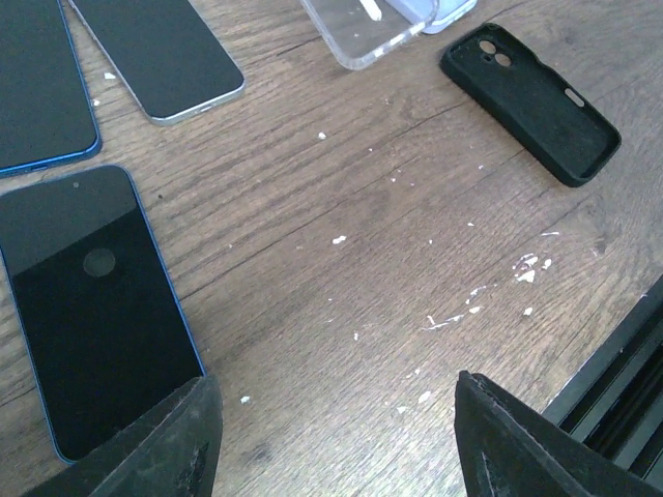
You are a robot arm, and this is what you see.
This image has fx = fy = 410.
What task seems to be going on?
The gripper seems to be handling or sorting phones and a phone case on a table.
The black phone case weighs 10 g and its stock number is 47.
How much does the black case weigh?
10 g
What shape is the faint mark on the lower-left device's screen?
Circle
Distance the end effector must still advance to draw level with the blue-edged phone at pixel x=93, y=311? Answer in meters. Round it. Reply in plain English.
0.10 metres.
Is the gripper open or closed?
It's open
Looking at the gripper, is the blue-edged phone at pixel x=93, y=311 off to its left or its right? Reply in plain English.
I'm going with left.
